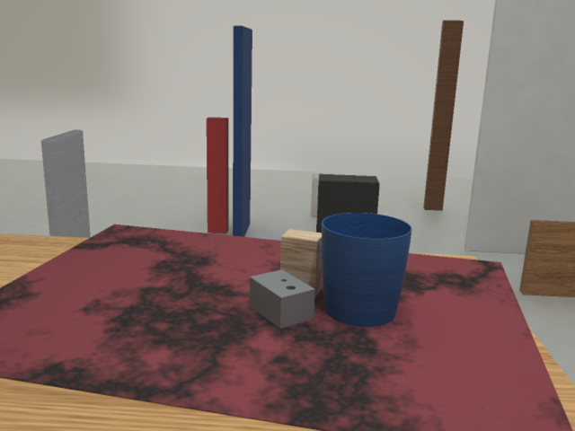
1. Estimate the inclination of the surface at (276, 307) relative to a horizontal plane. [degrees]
90
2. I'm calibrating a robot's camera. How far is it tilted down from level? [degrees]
16
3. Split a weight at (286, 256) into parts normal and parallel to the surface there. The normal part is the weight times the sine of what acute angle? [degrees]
0
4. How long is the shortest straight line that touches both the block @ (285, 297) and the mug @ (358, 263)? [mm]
14
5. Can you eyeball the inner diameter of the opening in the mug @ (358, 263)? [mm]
90
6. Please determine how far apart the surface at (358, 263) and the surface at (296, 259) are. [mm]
100
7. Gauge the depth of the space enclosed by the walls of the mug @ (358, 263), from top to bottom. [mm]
95
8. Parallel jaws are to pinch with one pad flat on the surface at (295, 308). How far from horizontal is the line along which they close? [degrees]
0
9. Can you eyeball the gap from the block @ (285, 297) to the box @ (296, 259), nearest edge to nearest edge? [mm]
9
